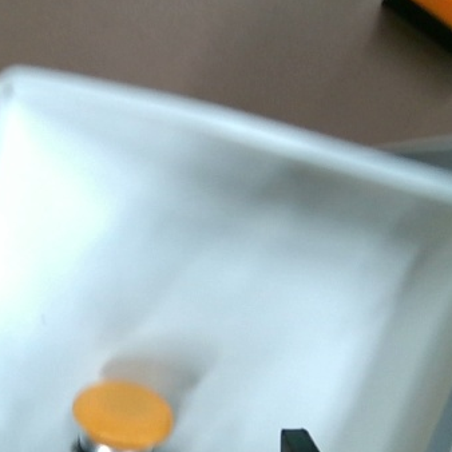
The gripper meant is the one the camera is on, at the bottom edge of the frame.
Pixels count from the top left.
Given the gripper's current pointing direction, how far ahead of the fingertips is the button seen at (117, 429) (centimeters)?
Approx. 4.0 cm.

